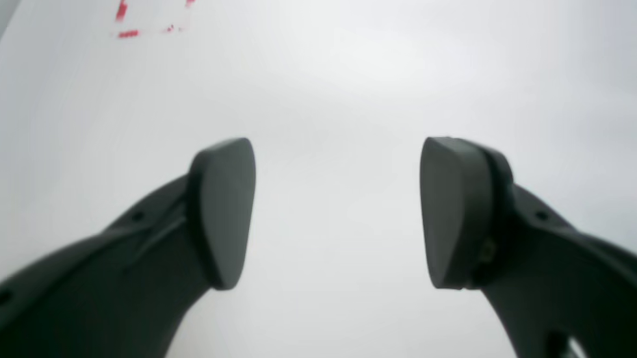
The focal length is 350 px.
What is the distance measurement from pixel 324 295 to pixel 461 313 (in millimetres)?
78

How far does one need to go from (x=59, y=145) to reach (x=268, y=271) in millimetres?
221

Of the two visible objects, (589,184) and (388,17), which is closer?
(589,184)

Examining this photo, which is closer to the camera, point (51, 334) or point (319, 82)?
point (51, 334)

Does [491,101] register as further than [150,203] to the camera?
Yes

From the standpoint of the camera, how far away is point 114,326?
6.6 cm

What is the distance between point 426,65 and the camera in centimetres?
25.9

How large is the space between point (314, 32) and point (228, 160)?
0.232 meters

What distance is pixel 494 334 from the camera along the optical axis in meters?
0.179

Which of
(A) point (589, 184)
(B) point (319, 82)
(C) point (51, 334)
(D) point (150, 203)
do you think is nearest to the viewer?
(C) point (51, 334)

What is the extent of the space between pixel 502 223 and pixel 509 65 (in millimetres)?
214

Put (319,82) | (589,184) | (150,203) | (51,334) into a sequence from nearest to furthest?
(51,334) < (150,203) < (589,184) < (319,82)

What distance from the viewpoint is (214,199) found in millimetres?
90

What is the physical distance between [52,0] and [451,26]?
16.68 inches

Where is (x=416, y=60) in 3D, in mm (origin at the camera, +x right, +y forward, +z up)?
(75, 263, 90)

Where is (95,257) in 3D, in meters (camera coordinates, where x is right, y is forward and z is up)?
(-0.039, 0.065, -0.014)

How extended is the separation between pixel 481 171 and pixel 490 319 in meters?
0.143

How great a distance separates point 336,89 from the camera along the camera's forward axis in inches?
10.60

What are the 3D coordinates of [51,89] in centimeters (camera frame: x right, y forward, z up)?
(-24.5, 34.5, 8.2)

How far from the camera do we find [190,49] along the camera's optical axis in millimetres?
323

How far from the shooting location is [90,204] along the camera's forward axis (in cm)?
27.9

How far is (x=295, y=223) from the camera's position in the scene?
9.18 inches

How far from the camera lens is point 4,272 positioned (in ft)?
0.885
